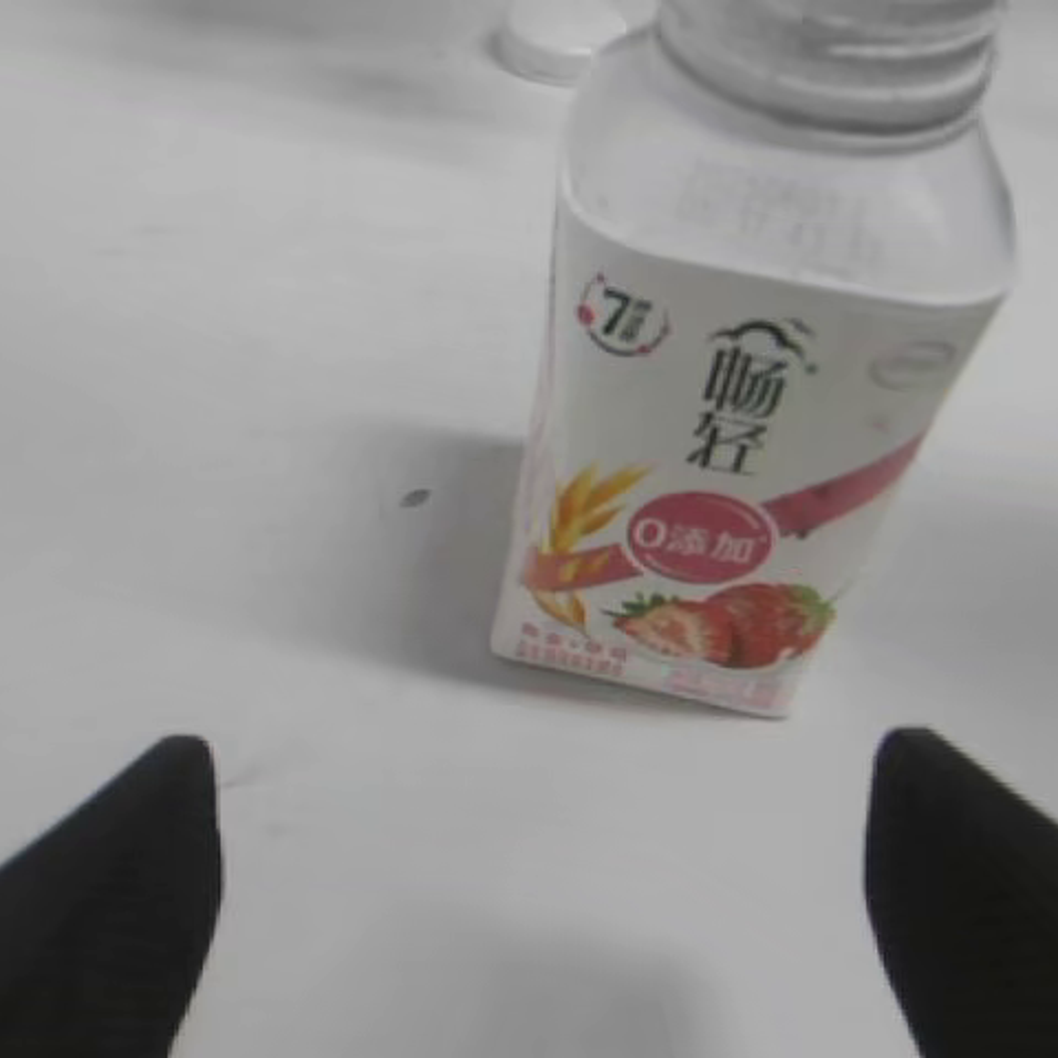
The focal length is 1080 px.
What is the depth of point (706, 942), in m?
0.159
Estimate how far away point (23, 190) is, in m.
0.261
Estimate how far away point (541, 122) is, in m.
0.302
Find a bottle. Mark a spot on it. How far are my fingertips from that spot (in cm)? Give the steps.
Where the fingertips would meet: at (544, 813), depth ≈ 12.0 cm
Bottle: at (765, 375), depth ≈ 12.6 cm
Forward = object depth − fingertip depth = 12.6 − 12.0 = 0.6 cm
Right of the fingertips ≈ 2.6 cm
Down from the fingertips ≈ -4.9 cm
Distance = √(forward² + right² + down²) = √(0.6² + 2.6² + (-4.9)²) = 5.6 cm
